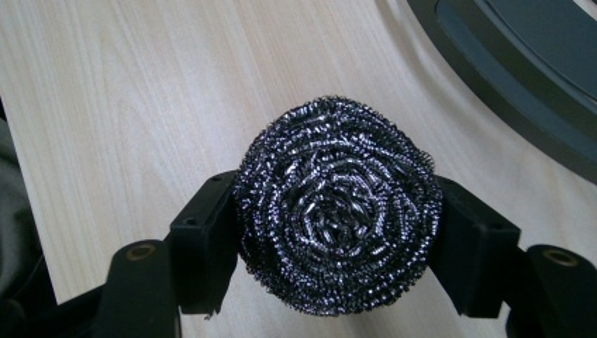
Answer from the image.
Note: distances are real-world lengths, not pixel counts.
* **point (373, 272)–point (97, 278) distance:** 160mm
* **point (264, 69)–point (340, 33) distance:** 45mm
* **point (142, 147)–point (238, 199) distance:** 120mm
